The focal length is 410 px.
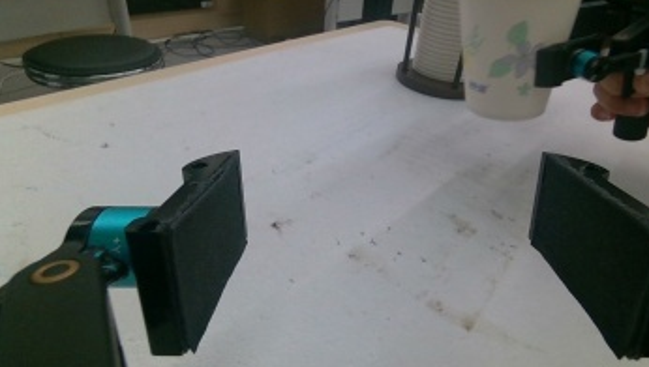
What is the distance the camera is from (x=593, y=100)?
1.511 feet

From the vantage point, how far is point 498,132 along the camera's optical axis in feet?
1.217

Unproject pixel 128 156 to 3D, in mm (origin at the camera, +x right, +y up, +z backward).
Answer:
(-139, 20, -300)

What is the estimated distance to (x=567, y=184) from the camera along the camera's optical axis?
89 millimetres

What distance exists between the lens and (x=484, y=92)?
0.823 ft

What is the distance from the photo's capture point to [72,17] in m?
1.765

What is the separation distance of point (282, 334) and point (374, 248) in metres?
0.074

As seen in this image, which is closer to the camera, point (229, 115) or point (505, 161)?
point (505, 161)

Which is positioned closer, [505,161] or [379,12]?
[505,161]

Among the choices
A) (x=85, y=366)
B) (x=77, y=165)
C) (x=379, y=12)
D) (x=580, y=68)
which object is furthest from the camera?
(x=379, y=12)

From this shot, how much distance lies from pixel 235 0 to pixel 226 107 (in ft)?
8.649

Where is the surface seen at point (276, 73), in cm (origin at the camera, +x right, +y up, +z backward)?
(-5.2, 12.2, -45.2)

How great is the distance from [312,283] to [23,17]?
200.9 centimetres

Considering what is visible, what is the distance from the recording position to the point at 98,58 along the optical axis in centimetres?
103.7

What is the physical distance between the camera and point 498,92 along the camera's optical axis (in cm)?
24.6

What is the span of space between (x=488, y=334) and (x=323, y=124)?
0.737 ft

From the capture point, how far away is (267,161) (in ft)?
0.999

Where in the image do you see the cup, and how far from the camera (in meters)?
(516,40), 0.226 meters
